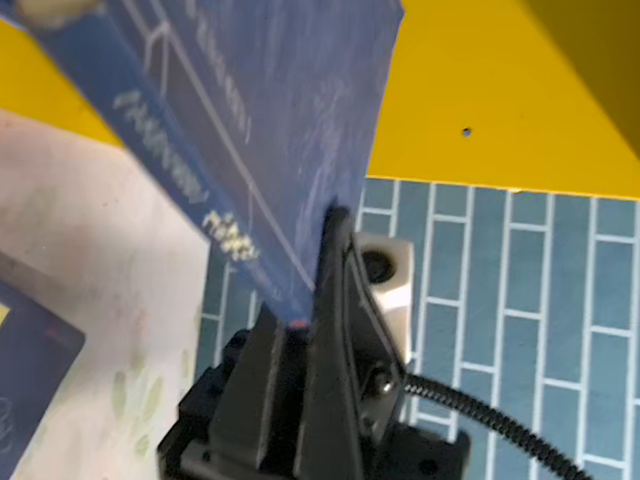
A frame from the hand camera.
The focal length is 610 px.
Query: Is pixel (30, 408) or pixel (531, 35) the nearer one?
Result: That would be pixel (30, 408).
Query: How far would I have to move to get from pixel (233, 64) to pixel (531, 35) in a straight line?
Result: ~43.1 cm
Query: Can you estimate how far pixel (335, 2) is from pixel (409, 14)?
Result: Roughly 36.6 cm.
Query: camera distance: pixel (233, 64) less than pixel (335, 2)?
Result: Yep.
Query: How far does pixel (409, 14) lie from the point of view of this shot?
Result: Depth: 49.6 cm.
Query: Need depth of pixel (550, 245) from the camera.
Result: Looks like 77.4 cm.
